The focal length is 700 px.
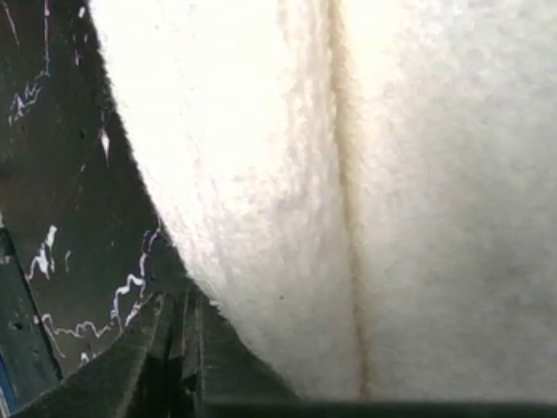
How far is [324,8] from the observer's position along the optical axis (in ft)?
0.327

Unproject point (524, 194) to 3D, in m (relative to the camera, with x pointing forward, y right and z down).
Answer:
(0.077, 0.026, -0.001)

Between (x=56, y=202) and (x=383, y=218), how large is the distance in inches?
5.72

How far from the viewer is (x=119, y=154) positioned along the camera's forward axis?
17.8 centimetres

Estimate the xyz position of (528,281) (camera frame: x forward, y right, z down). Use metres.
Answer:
(0.079, 0.027, 0.008)

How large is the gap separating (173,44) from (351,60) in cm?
3.9

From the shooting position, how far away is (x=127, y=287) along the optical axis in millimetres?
189

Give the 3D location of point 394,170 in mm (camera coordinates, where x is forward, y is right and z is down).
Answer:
(95, 15, -5)

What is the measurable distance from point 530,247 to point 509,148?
11 mm

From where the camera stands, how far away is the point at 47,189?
0.724 feet

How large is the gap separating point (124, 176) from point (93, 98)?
24mm

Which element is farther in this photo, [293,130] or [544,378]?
[293,130]

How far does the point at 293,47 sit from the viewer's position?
103 millimetres

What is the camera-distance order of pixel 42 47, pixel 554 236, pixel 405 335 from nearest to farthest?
pixel 554 236
pixel 405 335
pixel 42 47

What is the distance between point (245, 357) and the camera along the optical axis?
0.330 ft

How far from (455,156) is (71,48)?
0.436 ft

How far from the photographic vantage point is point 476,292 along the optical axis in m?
0.088

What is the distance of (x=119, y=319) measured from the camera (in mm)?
198

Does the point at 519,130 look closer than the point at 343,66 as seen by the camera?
Yes

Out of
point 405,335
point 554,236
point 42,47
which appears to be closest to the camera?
point 554,236

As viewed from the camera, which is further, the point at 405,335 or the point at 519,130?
the point at 405,335

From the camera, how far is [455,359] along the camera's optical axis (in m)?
0.093

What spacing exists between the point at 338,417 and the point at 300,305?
78mm
